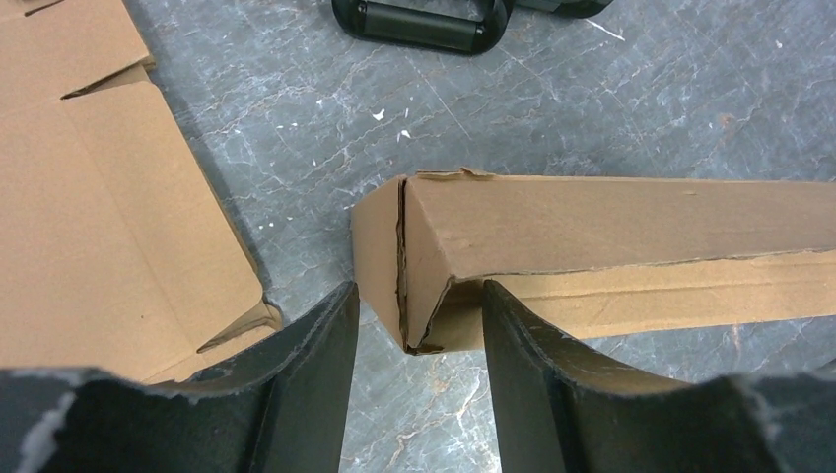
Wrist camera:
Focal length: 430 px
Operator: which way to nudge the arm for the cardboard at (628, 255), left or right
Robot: It's right for the cardboard at (628, 255).
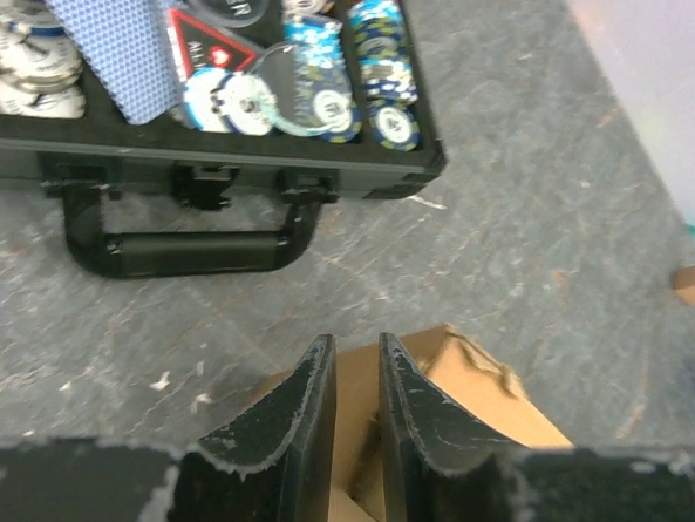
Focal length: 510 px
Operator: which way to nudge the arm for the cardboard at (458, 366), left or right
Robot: It's right for the cardboard at (458, 366).
